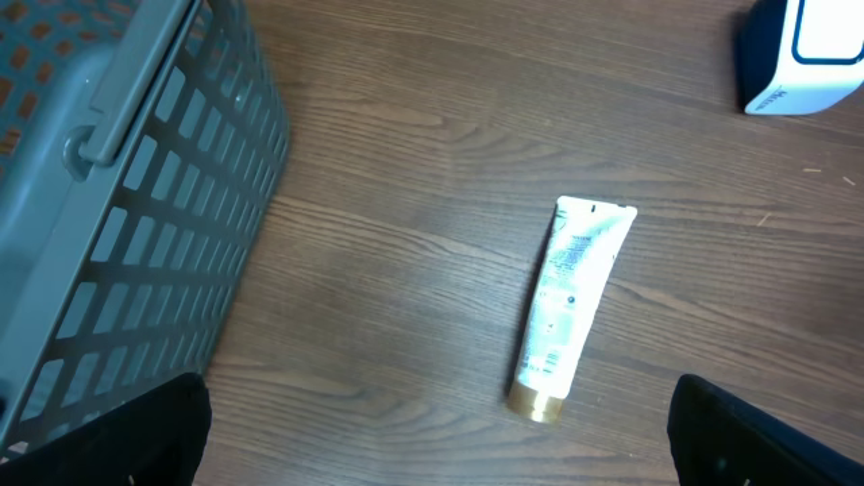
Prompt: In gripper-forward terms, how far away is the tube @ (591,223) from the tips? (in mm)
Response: approximately 319 millimetres

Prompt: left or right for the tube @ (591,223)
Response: right

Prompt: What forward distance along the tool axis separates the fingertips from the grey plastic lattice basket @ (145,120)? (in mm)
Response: approximately 123 millimetres

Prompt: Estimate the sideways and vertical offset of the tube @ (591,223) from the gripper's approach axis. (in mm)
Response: right by 152 millimetres / down by 96 millimetres

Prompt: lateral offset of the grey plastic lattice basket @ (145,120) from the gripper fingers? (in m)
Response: left by 0.126 metres

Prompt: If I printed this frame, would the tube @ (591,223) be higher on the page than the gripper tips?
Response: yes

